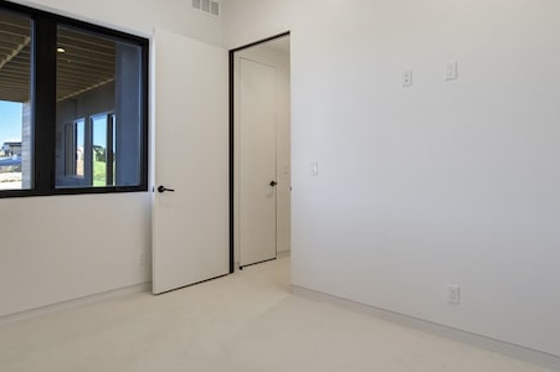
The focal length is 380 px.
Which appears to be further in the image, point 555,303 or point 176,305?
point 176,305

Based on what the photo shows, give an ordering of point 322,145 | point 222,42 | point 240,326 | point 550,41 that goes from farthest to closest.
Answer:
point 222,42 > point 322,145 > point 240,326 > point 550,41

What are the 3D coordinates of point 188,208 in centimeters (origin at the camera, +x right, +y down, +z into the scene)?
(-89, 22, 362)

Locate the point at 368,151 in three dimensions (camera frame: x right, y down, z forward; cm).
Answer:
(67, -27, 288)

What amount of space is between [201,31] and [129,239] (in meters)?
2.21

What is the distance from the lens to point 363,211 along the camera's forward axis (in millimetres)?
2945

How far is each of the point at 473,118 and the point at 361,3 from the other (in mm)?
1265

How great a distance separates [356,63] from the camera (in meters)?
2.92

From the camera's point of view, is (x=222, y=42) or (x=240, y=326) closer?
(x=240, y=326)

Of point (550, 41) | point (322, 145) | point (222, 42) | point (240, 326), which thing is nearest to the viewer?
point (550, 41)

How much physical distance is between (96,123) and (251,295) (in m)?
2.09

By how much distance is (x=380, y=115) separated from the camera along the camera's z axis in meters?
2.80

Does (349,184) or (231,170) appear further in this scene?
(231,170)

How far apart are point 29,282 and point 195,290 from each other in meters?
1.31

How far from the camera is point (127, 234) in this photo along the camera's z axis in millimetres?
3378

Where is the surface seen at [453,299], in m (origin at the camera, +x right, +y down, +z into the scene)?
(1.13, 0.74, 2.52)

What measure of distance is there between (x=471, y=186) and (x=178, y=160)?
8.00 ft

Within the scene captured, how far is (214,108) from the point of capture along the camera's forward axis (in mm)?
3833

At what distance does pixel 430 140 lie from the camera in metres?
2.57

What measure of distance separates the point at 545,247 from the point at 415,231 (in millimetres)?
747

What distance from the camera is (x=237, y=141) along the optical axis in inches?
164

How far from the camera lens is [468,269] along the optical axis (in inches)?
96.6

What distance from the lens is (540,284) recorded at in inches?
86.4
